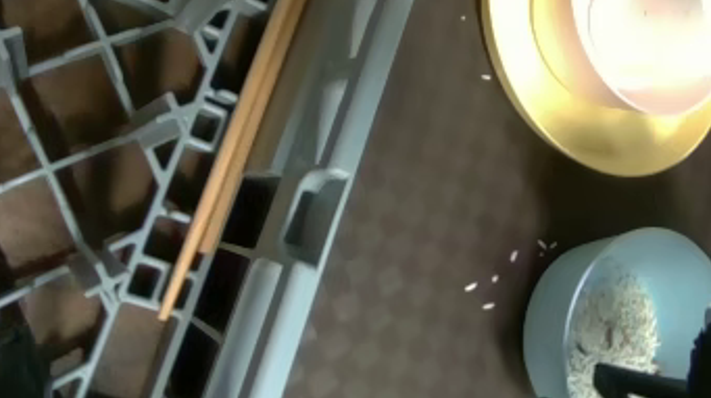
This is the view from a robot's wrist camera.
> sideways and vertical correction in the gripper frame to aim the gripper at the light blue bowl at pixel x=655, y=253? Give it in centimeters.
right 16.0 centimeters, down 15.1 centimeters
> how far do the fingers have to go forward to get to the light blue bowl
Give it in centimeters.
approximately 22.3 centimeters
